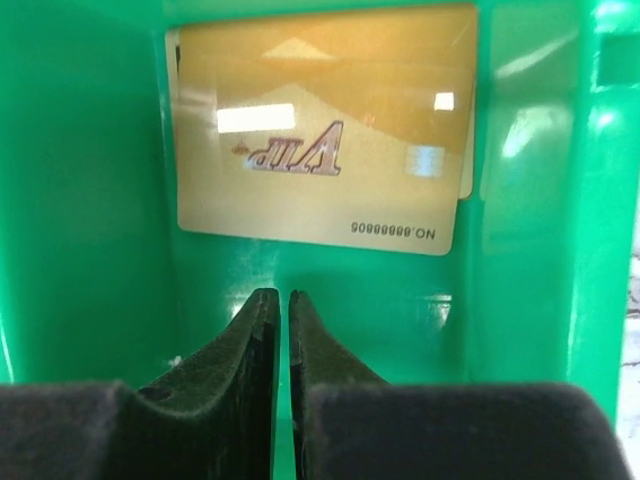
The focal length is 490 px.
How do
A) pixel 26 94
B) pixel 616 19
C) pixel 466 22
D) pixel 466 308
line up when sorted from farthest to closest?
pixel 466 308, pixel 466 22, pixel 26 94, pixel 616 19

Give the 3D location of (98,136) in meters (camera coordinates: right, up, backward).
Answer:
(-0.056, 0.026, -0.121)

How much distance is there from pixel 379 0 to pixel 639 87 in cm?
8.3

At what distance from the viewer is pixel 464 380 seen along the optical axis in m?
0.16

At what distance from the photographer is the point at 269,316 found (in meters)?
0.13

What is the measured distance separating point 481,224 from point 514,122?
39mm

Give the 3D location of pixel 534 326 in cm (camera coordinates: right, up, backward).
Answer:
(4.3, -1.7, -9.9)

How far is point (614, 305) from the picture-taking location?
0.08m

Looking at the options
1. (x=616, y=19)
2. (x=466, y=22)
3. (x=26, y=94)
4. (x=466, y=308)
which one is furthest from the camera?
(x=466, y=308)

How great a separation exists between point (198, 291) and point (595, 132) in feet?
0.42

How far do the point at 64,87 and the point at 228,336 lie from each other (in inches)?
2.62

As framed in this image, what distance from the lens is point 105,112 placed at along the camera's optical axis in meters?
0.12

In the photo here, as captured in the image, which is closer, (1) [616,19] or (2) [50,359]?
(1) [616,19]

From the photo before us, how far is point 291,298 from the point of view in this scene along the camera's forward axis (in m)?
0.15

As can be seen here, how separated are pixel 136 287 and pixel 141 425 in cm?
10.8

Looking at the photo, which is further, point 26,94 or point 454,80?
point 454,80

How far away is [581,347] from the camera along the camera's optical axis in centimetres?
8.4

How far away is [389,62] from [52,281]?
0.339 ft

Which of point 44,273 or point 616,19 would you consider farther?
point 44,273

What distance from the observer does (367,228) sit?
151 millimetres

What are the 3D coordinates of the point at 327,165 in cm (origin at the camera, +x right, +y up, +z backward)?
(0.2, 2.2, -14.7)

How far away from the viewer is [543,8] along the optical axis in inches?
3.48

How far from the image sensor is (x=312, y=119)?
144mm
